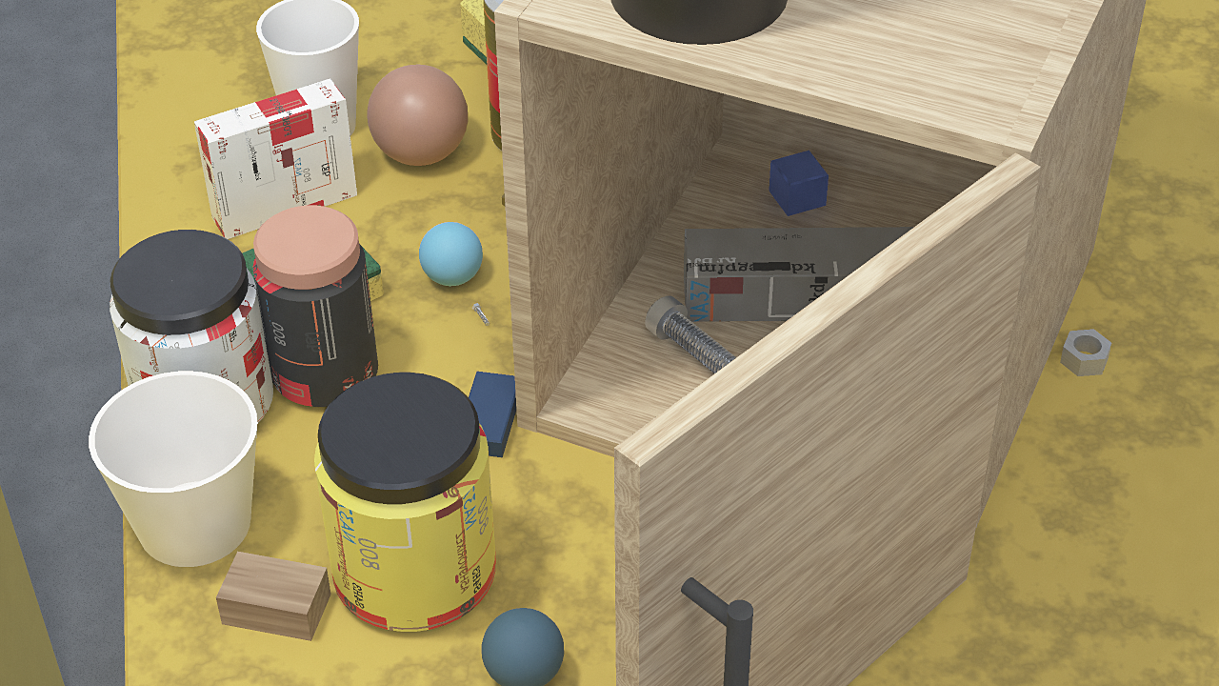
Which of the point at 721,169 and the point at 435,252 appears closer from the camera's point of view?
the point at 435,252

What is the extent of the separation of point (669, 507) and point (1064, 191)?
1.190 ft

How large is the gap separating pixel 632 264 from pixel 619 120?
0.128m

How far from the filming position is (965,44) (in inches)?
38.51

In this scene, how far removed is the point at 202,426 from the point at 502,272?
239 mm

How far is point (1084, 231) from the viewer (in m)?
1.226

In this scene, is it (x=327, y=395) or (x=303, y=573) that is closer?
(x=303, y=573)

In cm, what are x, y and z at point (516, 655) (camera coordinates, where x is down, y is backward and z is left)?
(15.8, -104.0, 4.7)

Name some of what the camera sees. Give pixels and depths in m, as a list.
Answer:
- block [798, 183]: 1.300 m
- bolt [686, 332]: 1.214 m

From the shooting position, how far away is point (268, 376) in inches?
47.20

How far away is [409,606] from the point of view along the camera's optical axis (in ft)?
3.527

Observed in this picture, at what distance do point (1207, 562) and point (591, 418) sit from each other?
1.156ft

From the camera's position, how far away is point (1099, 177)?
1.219m

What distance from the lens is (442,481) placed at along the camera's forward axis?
102.3cm

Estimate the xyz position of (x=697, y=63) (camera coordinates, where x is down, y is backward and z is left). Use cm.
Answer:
(-13.2, -96.9, -4.2)

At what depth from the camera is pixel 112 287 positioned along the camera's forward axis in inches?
44.77

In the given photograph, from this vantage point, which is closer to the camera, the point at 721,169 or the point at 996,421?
the point at 996,421

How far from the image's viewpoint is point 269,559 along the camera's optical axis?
1.104m
